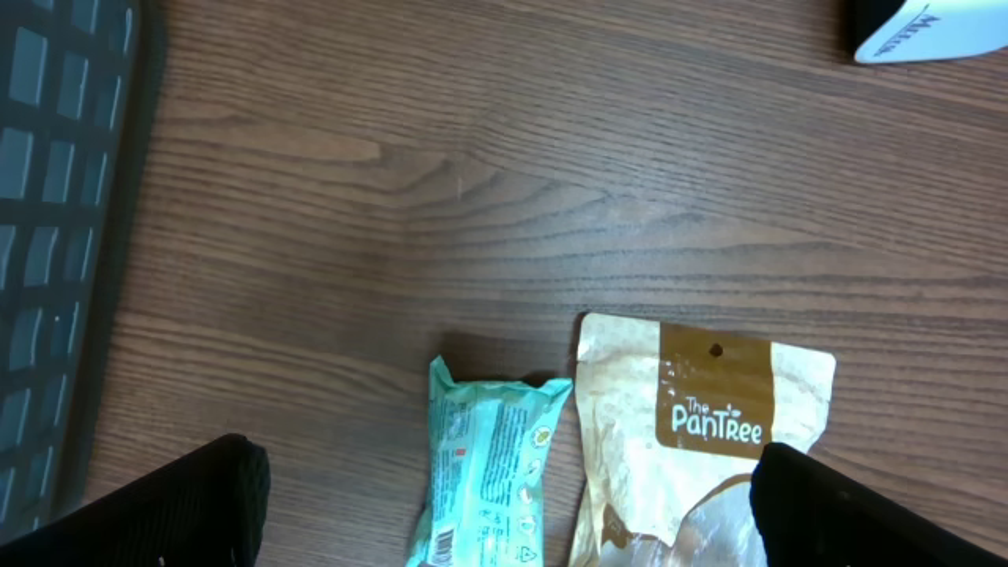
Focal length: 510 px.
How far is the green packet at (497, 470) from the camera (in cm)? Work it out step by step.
True size ≈ 6.1 cm
Edge pixels: (430, 463), (542, 476)
Size in the image = √((542 − 430)² + (476 − 463)²) = 113 px
Depth = focal length × true size ÷ size in the image = 510 × 6.1 ÷ 113 = 27.5 cm
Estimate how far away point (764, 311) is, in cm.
29.8
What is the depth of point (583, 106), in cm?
28.9
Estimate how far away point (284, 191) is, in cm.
28.8
